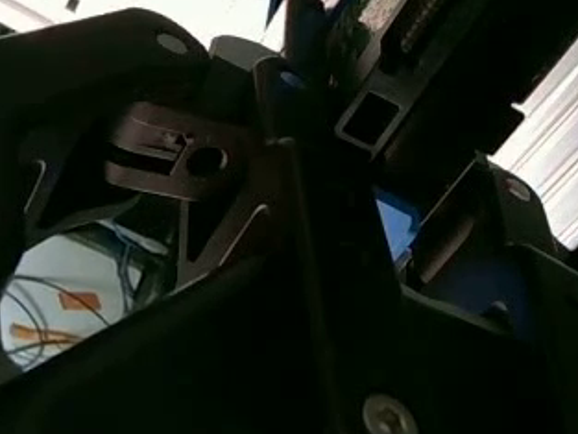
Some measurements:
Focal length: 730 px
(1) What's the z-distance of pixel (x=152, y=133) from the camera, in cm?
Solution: 10.9cm
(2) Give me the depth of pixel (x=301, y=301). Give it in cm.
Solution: 8.2cm
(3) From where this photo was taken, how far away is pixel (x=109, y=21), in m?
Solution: 0.108m
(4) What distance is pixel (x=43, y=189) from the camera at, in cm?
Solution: 9.8cm
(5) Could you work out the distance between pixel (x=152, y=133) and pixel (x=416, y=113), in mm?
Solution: 42mm
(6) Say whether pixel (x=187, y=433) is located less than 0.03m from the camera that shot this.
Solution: No
